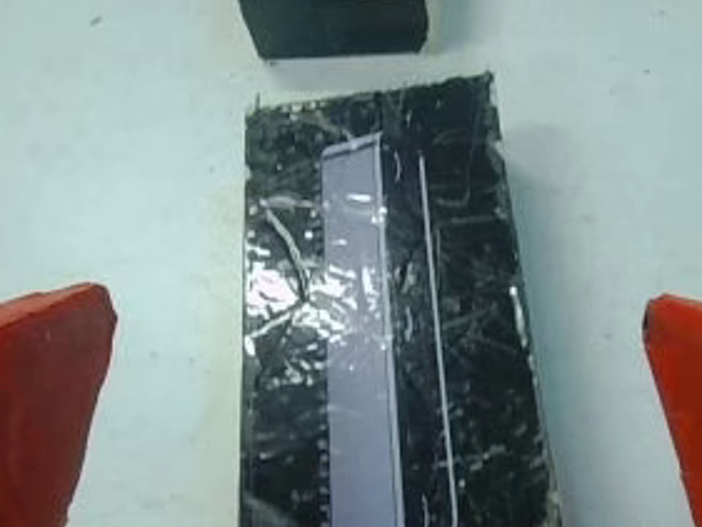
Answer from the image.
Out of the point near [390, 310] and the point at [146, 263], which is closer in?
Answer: the point near [390, 310]
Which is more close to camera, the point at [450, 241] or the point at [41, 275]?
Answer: the point at [450, 241]
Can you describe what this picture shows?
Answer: A shiny black block-like object with a pale purple-gray strip along its top lies on a light surface between two red gripper fingers, with part of another dark object beyond it.
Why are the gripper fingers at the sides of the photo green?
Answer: The gripper fingers are not green; they are red.
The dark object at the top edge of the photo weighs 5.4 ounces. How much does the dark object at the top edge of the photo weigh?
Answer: It weighs 5.4 ounces.
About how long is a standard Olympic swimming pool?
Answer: 50 meters
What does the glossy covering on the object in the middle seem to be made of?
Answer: Shiny plastic film or tape
